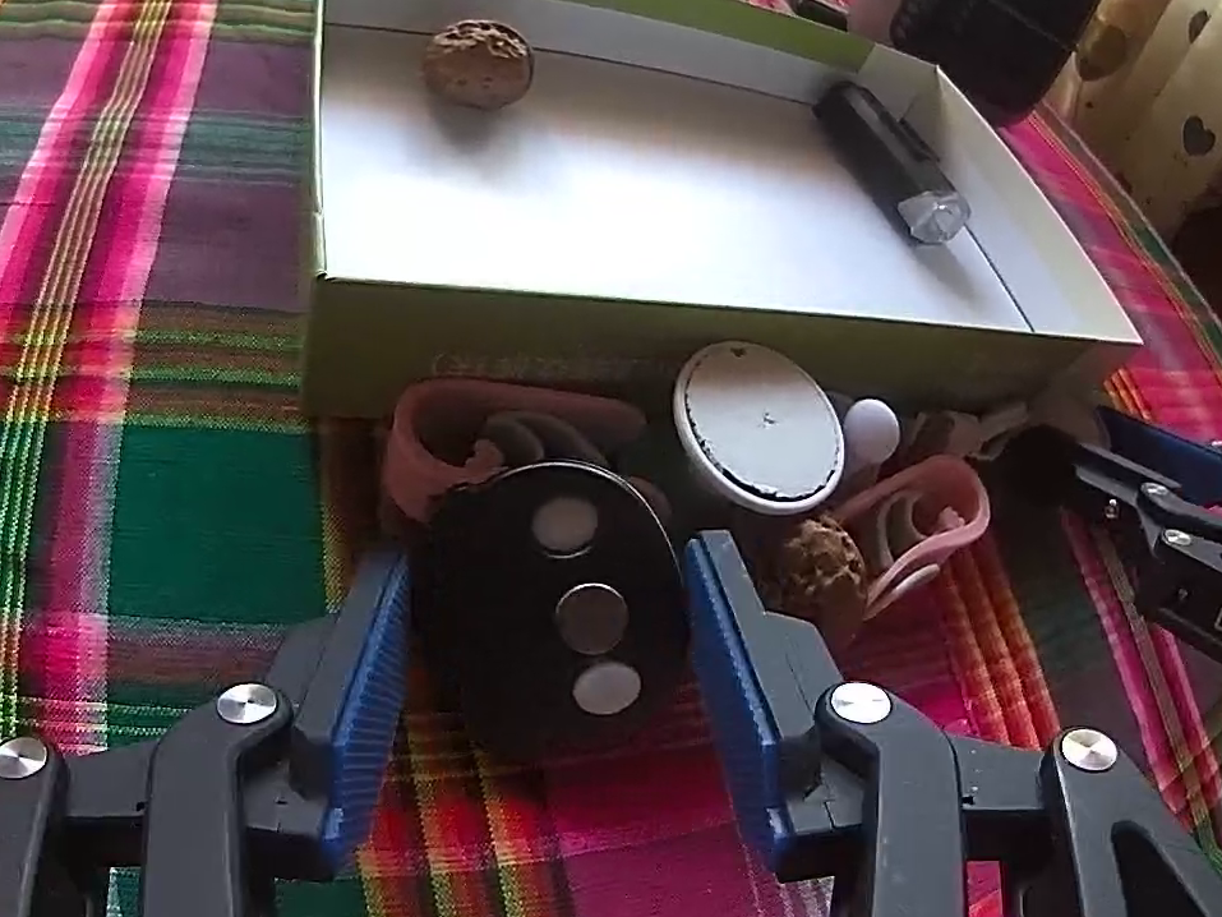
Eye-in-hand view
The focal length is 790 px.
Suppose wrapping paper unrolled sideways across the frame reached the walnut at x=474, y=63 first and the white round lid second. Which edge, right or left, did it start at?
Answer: left
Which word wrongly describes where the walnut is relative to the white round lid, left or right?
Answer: right
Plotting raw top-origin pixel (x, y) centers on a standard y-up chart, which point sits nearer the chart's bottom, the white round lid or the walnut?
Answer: the walnut
